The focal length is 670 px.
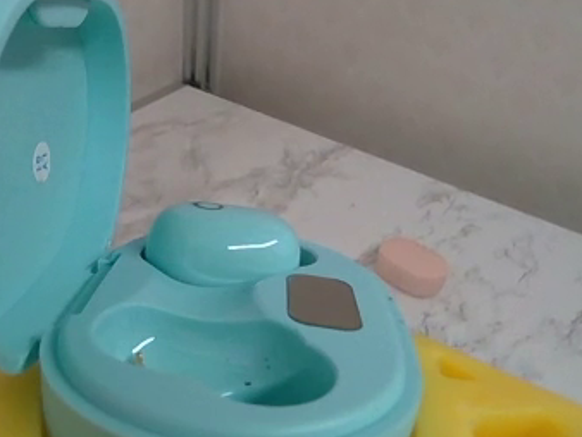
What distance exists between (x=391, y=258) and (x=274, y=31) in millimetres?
380

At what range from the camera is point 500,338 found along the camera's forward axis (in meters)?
0.54

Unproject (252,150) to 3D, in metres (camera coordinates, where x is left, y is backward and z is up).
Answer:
(0.043, -0.736, 0.075)

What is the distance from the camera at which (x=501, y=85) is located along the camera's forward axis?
714 mm

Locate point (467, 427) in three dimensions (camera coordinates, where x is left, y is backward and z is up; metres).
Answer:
(-0.017, -0.069, -0.020)

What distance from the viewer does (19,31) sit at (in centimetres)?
7.0

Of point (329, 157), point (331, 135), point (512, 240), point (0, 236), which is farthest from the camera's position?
point (331, 135)

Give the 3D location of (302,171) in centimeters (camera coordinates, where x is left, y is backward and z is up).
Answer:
(-1.1, -70.9, 5.0)

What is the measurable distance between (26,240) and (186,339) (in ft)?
0.08

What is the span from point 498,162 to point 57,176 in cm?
71.5

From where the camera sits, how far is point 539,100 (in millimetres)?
702

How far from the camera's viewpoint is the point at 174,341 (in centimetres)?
7.4

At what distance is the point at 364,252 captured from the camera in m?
0.61

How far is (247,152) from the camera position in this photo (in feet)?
2.40

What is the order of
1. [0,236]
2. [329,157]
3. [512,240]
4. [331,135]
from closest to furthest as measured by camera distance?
1. [0,236]
2. [512,240]
3. [329,157]
4. [331,135]

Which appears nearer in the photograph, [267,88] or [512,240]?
[512,240]

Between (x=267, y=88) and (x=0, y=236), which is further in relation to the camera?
(x=267, y=88)

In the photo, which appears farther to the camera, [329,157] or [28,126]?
[329,157]

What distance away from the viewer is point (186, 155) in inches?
27.99

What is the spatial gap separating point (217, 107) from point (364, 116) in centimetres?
17.7

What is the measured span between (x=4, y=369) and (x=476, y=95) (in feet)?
2.37

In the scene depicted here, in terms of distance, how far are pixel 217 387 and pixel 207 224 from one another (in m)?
0.03

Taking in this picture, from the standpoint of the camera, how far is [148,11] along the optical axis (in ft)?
2.59
